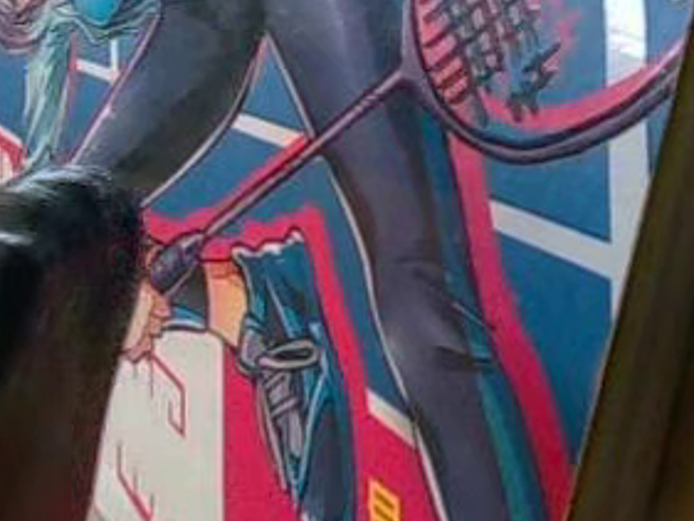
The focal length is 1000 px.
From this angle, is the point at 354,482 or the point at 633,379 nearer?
the point at 633,379

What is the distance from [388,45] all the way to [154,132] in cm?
5.5

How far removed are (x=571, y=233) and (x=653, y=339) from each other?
11 mm

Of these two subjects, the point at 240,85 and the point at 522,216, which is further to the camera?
the point at 240,85

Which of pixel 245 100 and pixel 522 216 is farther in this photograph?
pixel 245 100

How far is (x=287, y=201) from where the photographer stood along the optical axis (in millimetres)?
125

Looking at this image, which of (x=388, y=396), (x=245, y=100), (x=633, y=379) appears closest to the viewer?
(x=633, y=379)

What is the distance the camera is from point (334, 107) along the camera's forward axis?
0.11 m

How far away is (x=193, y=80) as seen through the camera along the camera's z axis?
0.460ft

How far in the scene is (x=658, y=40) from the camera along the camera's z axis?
0.250 feet

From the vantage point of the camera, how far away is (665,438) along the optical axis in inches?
3.47

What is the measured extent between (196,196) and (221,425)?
3.3cm

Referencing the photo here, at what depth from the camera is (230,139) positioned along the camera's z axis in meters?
0.13

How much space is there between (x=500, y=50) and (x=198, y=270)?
6.7 cm

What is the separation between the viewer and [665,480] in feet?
0.30

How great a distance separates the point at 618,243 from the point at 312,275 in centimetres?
5.1

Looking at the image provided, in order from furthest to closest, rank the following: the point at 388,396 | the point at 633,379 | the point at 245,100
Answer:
the point at 245,100, the point at 388,396, the point at 633,379

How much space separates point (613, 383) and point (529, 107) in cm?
2.5

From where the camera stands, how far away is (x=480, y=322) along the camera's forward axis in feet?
0.31

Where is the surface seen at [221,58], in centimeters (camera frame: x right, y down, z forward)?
(-1.7, -2.8, 13.5)

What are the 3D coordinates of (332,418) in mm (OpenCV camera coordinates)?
(-2, 19, 120)

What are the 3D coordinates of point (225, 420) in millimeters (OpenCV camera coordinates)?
(-17, 22, 141)

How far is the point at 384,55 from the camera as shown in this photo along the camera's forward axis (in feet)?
0.35
